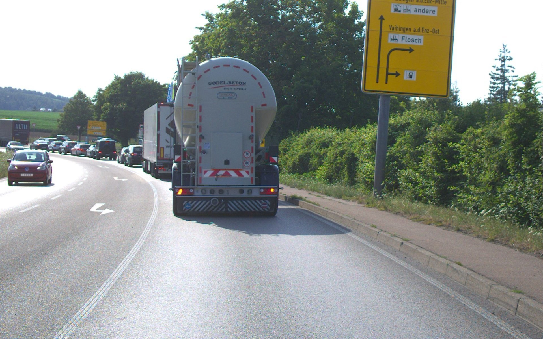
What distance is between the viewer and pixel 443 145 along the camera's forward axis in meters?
22.4

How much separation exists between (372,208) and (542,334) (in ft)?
53.7

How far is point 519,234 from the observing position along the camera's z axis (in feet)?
51.8

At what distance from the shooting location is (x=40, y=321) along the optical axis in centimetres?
868

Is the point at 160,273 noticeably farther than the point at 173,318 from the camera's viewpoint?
Yes

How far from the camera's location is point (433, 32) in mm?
27236

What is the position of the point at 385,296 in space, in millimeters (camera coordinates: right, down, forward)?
(1274, 1421, 10641)

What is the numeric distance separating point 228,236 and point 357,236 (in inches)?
94.1

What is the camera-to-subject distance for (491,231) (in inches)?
650

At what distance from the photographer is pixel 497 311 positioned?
31.7ft

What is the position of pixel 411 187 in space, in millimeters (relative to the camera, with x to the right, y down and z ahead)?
(3758, 560, 25699)

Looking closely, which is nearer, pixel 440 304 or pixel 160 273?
pixel 440 304

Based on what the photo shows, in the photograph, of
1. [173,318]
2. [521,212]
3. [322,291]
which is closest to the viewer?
[173,318]

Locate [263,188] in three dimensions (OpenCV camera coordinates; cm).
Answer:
(-15, 51, 2238)

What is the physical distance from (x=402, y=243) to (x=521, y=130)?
171 inches

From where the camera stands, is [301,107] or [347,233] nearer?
[347,233]

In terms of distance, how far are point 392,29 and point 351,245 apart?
12182mm

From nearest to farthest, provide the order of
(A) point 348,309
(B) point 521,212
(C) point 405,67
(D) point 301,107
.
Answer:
(A) point 348,309 < (B) point 521,212 < (C) point 405,67 < (D) point 301,107

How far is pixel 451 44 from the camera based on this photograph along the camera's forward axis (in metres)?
27.3

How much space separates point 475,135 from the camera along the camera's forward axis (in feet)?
71.1

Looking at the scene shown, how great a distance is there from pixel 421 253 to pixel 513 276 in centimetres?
307

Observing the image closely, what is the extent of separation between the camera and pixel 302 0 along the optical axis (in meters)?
60.8

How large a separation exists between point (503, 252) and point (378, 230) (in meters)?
3.88
